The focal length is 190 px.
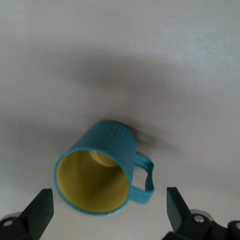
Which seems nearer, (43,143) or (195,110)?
(195,110)

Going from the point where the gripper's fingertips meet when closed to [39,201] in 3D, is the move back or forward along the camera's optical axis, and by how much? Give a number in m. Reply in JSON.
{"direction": "back", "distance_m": 0.035}

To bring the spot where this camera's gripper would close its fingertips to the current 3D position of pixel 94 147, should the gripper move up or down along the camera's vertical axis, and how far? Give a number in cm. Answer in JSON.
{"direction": "up", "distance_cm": 3.4}

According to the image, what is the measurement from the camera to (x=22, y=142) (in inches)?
12.26

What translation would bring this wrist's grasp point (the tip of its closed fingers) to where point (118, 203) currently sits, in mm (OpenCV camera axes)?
(7, 31, 46)

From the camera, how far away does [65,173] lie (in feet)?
0.743

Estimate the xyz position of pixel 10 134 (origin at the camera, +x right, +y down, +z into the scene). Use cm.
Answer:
(-17.6, 2.3, 31.0)

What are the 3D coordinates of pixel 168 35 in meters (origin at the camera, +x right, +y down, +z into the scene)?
(0.057, -0.101, 0.228)

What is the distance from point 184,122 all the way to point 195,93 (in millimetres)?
40

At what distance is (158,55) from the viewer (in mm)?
237

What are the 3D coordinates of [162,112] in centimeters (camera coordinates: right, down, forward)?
(5.6, -1.0, 25.8)

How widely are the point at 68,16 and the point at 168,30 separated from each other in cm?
12.5

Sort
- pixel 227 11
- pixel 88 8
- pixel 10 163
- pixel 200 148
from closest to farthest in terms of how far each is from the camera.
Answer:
1. pixel 227 11
2. pixel 88 8
3. pixel 200 148
4. pixel 10 163

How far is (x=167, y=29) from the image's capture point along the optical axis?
22.7 centimetres

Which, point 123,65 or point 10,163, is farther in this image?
point 10,163

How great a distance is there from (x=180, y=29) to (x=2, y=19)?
23.1cm

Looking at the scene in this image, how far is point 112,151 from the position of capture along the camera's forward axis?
192 mm

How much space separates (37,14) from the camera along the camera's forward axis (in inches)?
9.73

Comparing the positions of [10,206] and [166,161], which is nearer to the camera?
[166,161]

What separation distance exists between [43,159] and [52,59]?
159 mm

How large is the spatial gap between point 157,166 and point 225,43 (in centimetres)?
18.3

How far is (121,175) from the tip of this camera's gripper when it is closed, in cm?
9.9

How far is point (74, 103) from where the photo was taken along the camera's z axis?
0.275m

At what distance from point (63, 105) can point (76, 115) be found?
0.075 ft

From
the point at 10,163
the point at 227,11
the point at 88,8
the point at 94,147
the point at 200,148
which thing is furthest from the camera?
the point at 10,163

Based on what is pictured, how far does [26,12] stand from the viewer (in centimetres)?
24.9

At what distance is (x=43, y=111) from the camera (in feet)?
0.943
